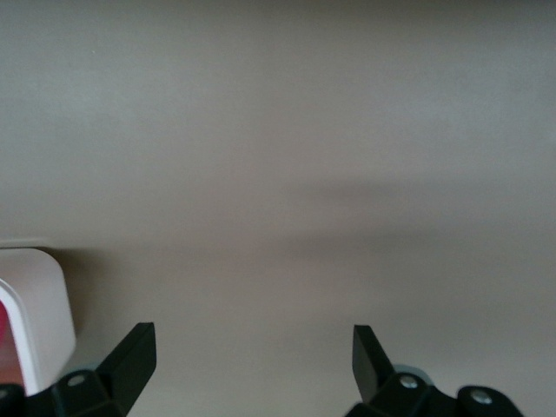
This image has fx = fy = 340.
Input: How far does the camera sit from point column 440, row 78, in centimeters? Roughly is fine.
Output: 50cm
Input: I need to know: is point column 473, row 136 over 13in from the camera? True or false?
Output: true
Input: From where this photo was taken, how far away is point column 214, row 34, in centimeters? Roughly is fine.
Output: 46cm
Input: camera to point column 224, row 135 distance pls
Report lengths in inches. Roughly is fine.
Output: 19in
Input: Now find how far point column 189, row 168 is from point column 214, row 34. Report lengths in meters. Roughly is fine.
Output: 0.19m
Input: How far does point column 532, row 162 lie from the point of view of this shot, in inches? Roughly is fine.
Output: 21in
